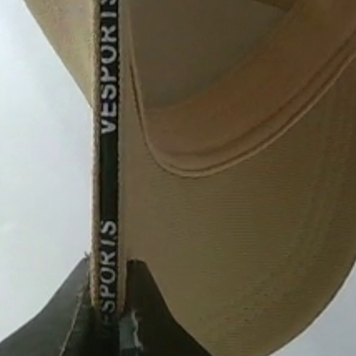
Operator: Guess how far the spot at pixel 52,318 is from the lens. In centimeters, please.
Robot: 10.5 centimeters
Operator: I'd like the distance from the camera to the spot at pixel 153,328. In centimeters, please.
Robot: 10.2 centimeters
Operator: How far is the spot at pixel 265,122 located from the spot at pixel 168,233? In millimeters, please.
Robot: 48 millimeters
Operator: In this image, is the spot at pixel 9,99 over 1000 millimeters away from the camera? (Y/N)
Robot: N
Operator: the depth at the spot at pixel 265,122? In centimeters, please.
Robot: 20.7 centimeters
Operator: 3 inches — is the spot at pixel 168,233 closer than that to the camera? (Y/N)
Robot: N
